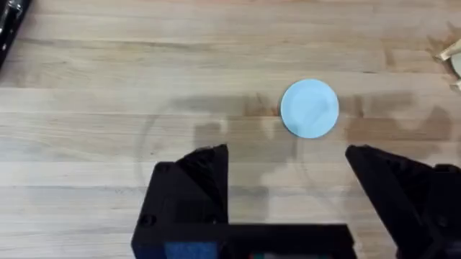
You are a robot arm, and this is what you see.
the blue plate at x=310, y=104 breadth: 0.115m
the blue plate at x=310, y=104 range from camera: 0.511m
